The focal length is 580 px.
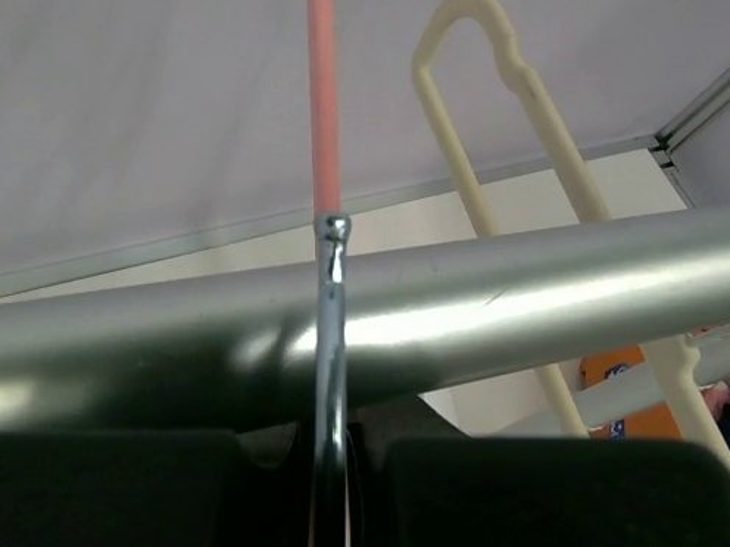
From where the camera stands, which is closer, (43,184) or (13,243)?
(43,184)

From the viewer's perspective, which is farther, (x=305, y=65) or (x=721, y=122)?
(x=721, y=122)

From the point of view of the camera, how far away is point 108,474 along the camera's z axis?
32 millimetres

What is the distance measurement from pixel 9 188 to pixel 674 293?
0.475m

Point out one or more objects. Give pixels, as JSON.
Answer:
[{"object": "bare cream hanger", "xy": [554, 133]}, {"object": "bare pink hanger", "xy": [320, 50]}]

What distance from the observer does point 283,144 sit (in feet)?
1.729

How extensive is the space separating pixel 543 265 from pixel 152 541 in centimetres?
9.1

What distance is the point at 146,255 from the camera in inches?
22.72

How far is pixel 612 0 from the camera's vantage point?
0.526 metres

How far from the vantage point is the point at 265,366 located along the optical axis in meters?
0.092

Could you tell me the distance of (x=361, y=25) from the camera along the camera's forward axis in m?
0.427

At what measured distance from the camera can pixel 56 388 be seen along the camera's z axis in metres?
0.082

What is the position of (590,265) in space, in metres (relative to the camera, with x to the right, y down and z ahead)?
(0.043, -0.002, 0.110)

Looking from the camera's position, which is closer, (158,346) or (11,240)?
(158,346)

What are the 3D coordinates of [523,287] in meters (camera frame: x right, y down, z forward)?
(0.028, 0.002, 0.105)

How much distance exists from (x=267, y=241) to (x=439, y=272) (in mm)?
528

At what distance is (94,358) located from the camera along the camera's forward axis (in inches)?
3.33
